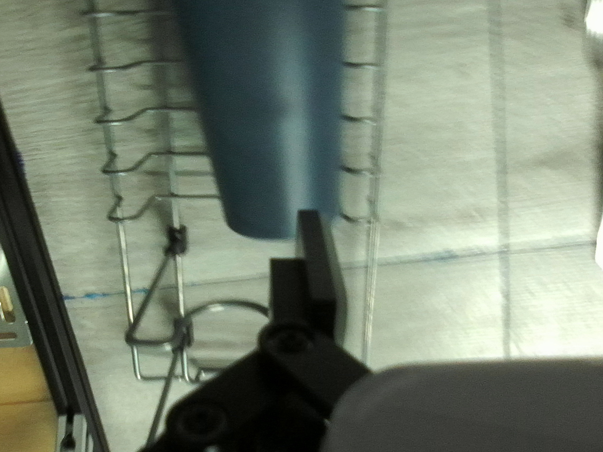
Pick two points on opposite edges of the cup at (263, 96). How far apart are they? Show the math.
Physical span: about 6.8 cm
Edges: (195, 96), (341, 96)
Apparent span = 341 - 195 = 146 px
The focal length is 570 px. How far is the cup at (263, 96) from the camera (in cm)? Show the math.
Distance from the camera = focal length * physical span / apparent span = 570 * 6.8 / 146 = 26.5 cm
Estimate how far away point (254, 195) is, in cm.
27.4
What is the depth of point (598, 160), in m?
0.334
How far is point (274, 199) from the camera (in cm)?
27.3
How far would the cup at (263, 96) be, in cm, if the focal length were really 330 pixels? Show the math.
Distance from the camera = focal length * physical span / apparent span = 330 * 6.8 / 146 = 15.4 cm
